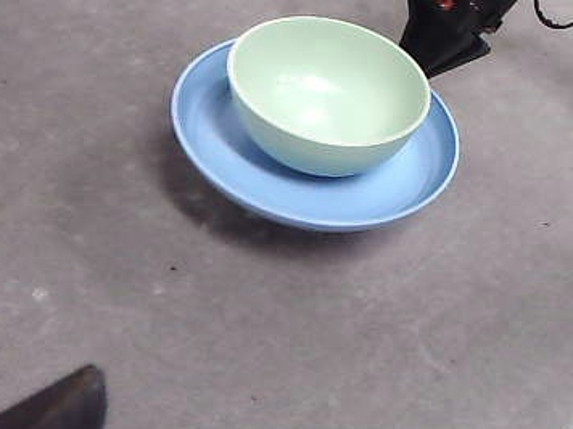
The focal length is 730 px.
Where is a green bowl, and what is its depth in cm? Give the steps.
Position in the image: (329, 97)
Edges: (229, 73), (421, 121)
Size in the image = sqrt((421 - 229)**2 + (121 - 73)**2) = 198 px
Actual size ~ 13.8 cm
Distance from the camera = focal length * actual size / size in the image = 730 * 13.8 / 198 = 50.9 cm
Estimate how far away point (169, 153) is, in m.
0.560
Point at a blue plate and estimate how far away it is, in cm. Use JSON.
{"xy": [364, 201], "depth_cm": 52.2}
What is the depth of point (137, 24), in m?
0.679
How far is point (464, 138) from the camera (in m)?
0.640
